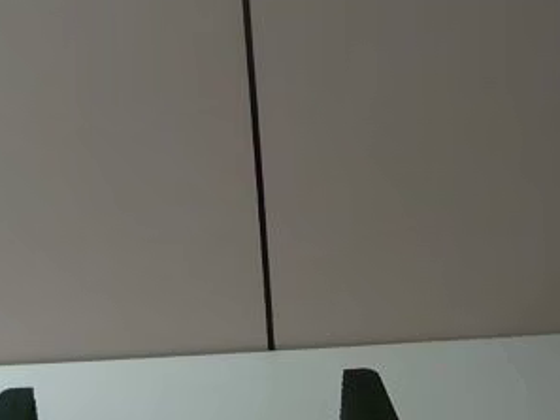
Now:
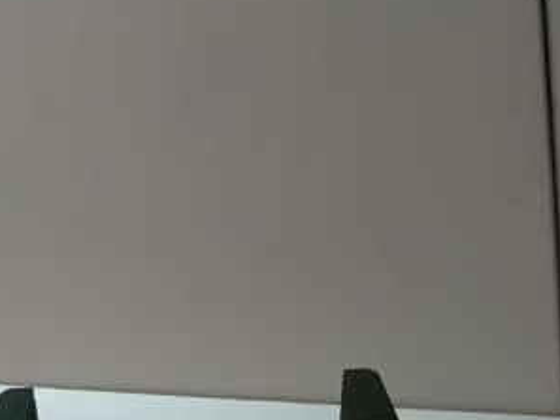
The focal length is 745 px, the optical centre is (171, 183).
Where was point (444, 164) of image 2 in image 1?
[156, 106]
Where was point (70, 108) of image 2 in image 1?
out of view
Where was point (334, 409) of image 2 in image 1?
[56, 363]
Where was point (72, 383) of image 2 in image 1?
out of view
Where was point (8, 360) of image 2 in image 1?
out of view
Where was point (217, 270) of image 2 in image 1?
out of view
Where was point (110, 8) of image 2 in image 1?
out of view
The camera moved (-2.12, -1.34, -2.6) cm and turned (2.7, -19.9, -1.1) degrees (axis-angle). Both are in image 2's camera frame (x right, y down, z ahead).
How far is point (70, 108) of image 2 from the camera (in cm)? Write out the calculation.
Match in image 1: out of view, so can't triangulate
Estimated depth ≈ 54.5 cm
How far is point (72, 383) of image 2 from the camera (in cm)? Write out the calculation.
Match in image 1: out of view, so can't triangulate
Estimated depth ≈ 65.9 cm
